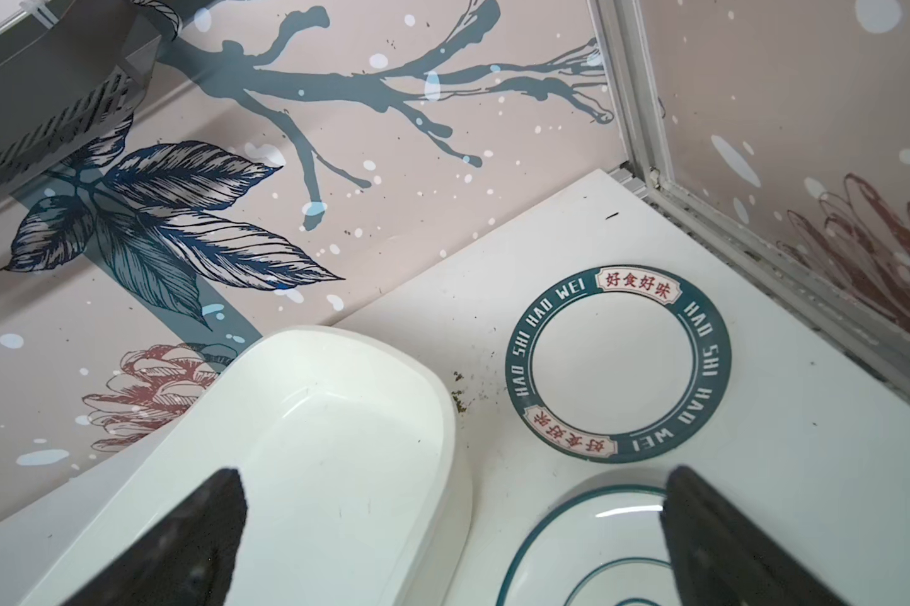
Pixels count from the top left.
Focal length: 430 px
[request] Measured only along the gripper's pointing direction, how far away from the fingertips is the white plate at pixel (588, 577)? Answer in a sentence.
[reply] Depth-wise, along the approach, the white plate at pixel (588, 577) lies in front of the fingers by 3.5 inches.
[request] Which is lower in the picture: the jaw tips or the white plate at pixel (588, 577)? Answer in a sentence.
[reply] In the picture, the white plate at pixel (588, 577) appears lower than the jaw tips.
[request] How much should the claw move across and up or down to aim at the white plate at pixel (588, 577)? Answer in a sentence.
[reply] Relative to where the gripper currently aims, the white plate at pixel (588, 577) lies 3.5 inches right and 8.3 inches down.
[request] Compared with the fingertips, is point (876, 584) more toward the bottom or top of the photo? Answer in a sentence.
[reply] Point (876, 584) is nearer the bottom of the photo than the fingertips.
